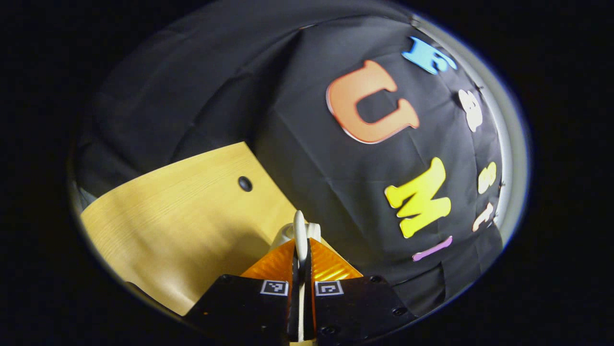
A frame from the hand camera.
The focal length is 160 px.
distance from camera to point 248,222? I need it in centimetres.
Estimated at 33.0 centimetres.
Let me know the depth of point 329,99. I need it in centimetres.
About 40.3 centimetres from the camera.
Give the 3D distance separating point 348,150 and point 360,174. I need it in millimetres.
102 millimetres
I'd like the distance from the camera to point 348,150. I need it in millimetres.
Looks like 459 millimetres.
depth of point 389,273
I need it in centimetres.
I'd estimate 72.5 centimetres.
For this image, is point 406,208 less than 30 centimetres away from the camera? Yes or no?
No
